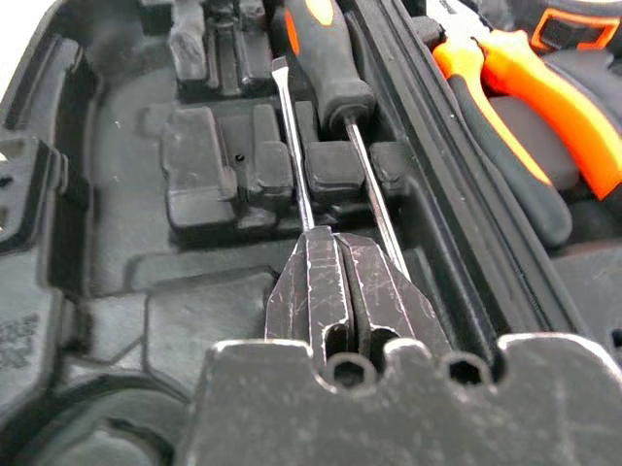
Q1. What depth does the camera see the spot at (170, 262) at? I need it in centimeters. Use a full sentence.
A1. From the viewpoint of this photo, the spot at (170, 262) is 12.3 centimeters away.

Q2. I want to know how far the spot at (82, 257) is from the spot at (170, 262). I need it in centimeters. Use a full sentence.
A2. Between the spot at (82, 257) and the spot at (170, 262), the distance is 2.7 centimeters.

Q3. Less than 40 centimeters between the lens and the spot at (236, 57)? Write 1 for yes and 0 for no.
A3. 1

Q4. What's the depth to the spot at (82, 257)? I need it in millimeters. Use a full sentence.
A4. The distance between the lens and the spot at (82, 257) is 120 millimeters.

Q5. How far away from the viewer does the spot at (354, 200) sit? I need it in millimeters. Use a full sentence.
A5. The range from the camera to the spot at (354, 200) is 118 millimeters.

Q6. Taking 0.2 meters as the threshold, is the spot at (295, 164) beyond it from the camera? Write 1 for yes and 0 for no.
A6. 0

